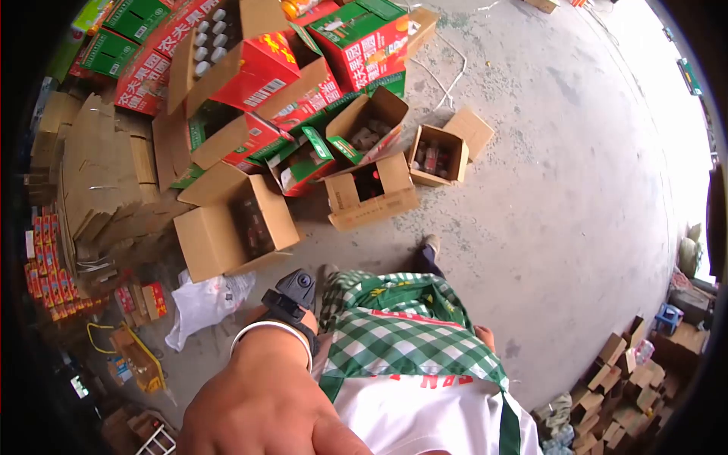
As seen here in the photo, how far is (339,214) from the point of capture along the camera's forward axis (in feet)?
2.962

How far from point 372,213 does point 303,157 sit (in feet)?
1.630

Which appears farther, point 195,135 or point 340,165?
point 340,165

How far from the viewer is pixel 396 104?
0.878 metres

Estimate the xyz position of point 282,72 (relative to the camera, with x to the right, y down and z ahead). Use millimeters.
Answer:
(-213, -373, 458)

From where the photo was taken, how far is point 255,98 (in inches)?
20.67

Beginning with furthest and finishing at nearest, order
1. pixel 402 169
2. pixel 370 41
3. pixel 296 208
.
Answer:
pixel 296 208 > pixel 402 169 > pixel 370 41

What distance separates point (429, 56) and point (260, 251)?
1.575 metres

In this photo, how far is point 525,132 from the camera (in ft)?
3.703

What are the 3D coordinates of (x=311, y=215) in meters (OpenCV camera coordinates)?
(-0.317, -0.043, 1.276)

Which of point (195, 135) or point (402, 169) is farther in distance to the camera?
point (402, 169)

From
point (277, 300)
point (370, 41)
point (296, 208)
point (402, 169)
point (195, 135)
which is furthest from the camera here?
point (296, 208)

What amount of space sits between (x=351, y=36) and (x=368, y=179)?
589 mm

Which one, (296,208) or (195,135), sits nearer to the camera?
(195,135)

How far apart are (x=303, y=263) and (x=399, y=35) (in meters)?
1.232

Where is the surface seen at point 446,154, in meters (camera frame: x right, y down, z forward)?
(0.385, -0.343, 1.077)

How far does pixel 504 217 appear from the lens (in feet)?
3.887

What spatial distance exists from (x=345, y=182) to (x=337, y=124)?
26.1 centimetres

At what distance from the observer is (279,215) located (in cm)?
101.3

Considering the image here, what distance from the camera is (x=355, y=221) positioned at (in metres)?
0.943

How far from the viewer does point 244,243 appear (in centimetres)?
124.9

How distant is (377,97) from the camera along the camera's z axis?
921mm

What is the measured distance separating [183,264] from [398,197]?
42.64 inches
